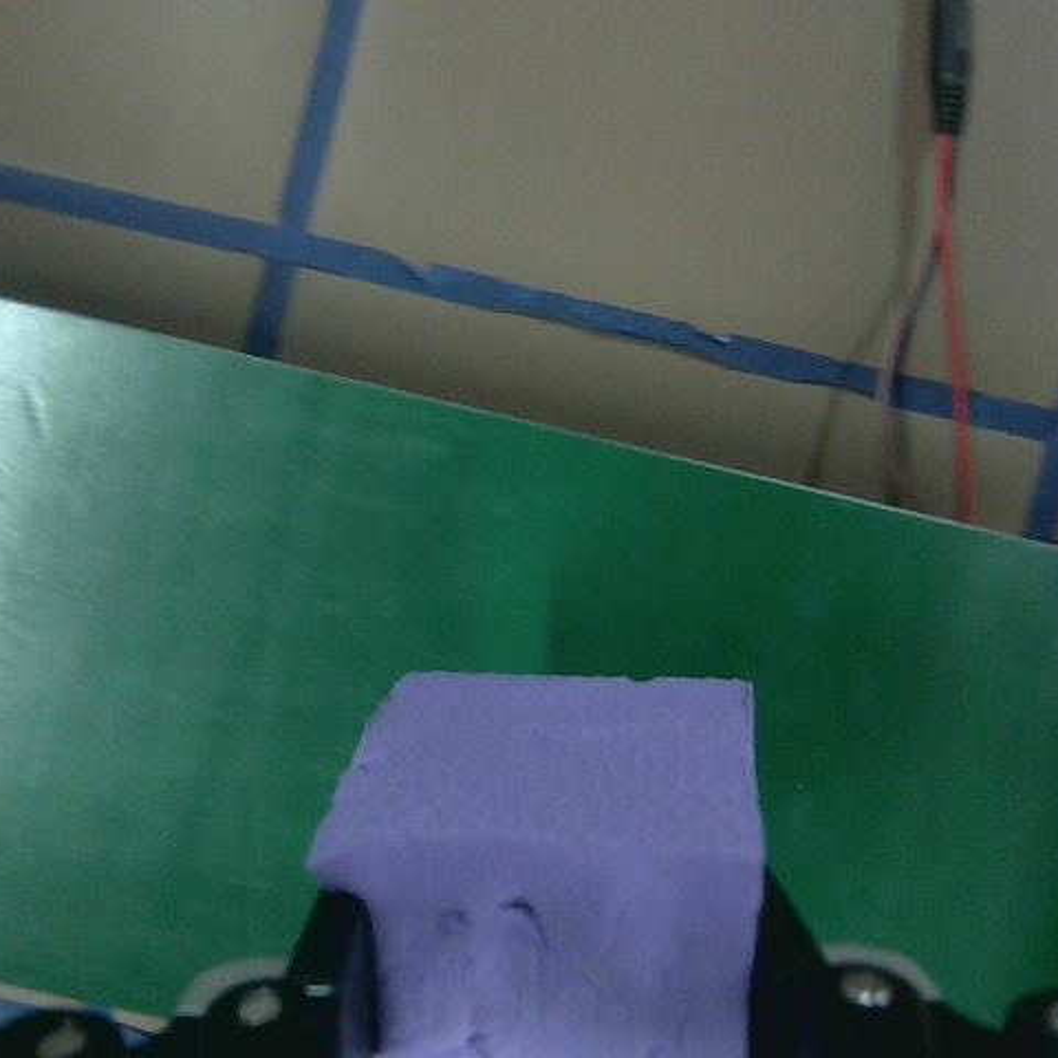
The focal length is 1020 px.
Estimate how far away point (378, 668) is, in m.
0.23
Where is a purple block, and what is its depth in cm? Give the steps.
Position in the image: (543, 836)
Edge pixels: (309, 866), (761, 866)
Apparent size = 761 - 309 = 452 px
Real size ≈ 5.9 cm
Distance from the camera = focal length × real size / apparent size = 1020 × 5.9 / 452 = 13.3 cm
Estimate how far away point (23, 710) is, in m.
0.23
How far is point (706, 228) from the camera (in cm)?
30.3
